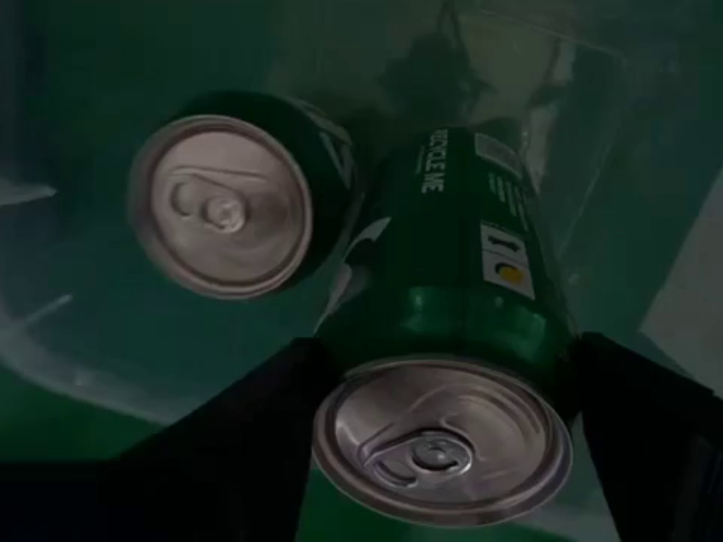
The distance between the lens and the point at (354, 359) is 9 cm.
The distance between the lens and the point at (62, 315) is 31 cm.
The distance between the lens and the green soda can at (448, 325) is 9 cm.
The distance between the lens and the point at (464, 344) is 9 cm.
